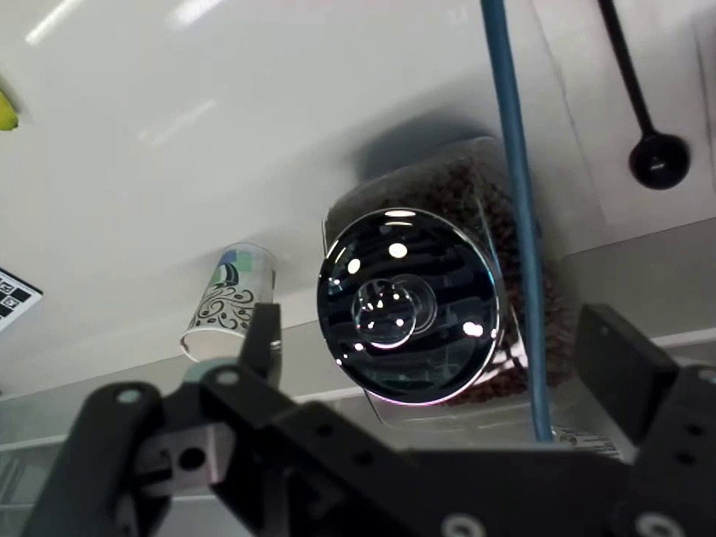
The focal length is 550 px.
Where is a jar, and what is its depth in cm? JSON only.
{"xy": [420, 299], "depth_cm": 33.0}
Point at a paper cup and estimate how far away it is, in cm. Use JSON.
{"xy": [241, 284], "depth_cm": 53.2}
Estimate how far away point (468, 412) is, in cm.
39.5
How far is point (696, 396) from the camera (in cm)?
10.7
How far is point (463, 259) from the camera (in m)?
0.322
